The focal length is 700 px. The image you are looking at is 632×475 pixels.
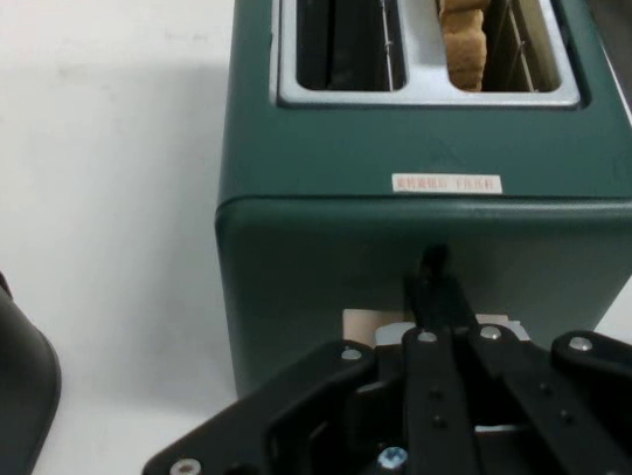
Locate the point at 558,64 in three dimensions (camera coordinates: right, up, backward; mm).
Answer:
(76, 54, -222)

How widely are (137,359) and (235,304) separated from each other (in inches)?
5.40

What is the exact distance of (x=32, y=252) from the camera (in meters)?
0.381

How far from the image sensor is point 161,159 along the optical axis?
0.421 metres

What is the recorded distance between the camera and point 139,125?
1.436 feet

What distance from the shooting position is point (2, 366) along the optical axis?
272 mm

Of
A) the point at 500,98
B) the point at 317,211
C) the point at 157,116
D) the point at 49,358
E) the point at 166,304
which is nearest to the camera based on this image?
the point at 317,211

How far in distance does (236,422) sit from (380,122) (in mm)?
112

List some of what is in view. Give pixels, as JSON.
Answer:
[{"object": "beige lever", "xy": [376, 327]}]

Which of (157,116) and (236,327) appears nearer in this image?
(236,327)

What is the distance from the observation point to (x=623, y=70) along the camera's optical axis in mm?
1250

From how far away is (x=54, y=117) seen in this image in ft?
1.447

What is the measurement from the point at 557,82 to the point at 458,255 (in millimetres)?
68

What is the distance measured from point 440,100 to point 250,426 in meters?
0.128

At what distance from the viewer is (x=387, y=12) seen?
256mm

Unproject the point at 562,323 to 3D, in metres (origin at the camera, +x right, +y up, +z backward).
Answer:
(0.079, -0.028, -0.229)

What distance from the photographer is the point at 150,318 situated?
358 millimetres

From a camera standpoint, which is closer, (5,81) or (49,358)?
(49,358)
